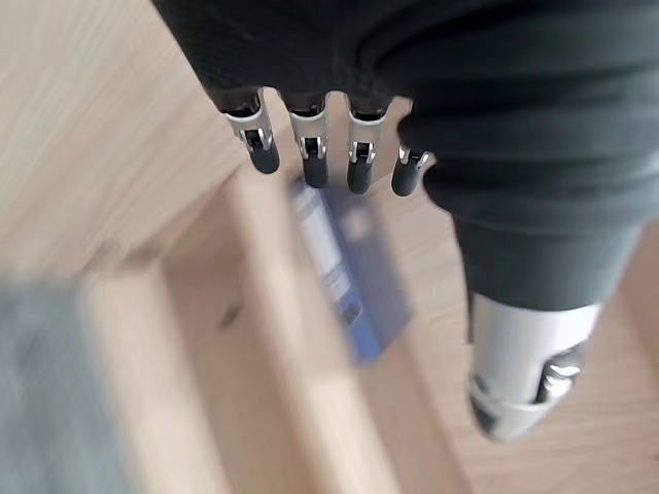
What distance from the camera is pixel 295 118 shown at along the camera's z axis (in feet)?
0.458

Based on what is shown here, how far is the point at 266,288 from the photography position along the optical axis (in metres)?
0.405

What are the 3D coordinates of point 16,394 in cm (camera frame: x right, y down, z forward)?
(-49.6, 20.4, 49.4)

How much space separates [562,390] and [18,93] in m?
0.404

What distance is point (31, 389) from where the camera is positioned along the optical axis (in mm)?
510

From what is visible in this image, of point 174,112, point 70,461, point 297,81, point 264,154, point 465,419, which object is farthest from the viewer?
point 465,419

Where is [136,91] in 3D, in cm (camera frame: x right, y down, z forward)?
(-17.8, -15.3, 28.8)

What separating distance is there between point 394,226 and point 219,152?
39.7cm

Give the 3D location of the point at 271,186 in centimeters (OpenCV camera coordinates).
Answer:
(-9.7, -11.4, 47.7)

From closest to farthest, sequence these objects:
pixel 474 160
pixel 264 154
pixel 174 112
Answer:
pixel 474 160 < pixel 264 154 < pixel 174 112

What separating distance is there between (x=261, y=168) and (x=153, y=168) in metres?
0.280

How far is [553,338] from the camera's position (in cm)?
6.3

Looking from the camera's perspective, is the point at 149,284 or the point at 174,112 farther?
the point at 149,284

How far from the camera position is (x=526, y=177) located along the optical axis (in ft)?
0.159

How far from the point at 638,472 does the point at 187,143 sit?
0.843 meters

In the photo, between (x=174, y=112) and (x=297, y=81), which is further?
(x=174, y=112)

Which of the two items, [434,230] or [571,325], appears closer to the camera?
[571,325]

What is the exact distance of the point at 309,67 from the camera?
0.069 metres

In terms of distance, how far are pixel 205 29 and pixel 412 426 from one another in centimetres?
62.1

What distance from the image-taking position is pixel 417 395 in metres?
0.631

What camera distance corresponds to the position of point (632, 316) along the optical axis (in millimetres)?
516

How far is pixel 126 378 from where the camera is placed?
1.867 feet

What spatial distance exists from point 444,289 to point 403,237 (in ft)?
0.441
